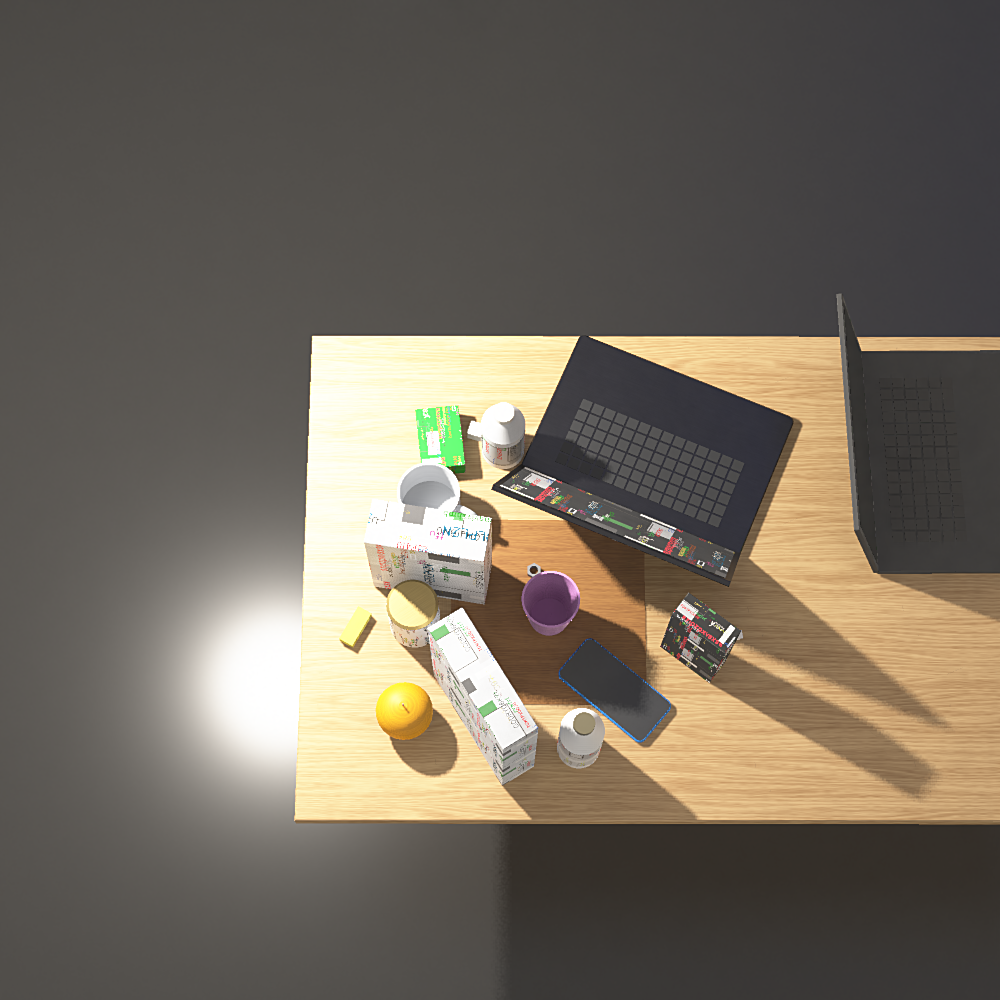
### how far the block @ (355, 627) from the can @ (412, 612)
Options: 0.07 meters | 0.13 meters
0.13 meters

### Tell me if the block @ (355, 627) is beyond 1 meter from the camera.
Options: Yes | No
Yes

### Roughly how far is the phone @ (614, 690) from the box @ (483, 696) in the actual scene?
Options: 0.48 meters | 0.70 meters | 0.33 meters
0.33 meters

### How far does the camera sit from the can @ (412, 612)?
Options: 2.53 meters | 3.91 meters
2.53 meters

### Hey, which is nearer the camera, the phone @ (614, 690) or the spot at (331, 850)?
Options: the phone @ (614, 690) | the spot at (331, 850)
the phone @ (614, 690)

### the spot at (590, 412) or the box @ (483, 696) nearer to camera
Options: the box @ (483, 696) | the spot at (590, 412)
the box @ (483, 696)

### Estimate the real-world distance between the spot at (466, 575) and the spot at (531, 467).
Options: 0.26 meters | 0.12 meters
0.26 meters

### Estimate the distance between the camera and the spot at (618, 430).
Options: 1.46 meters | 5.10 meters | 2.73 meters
2.73 meters

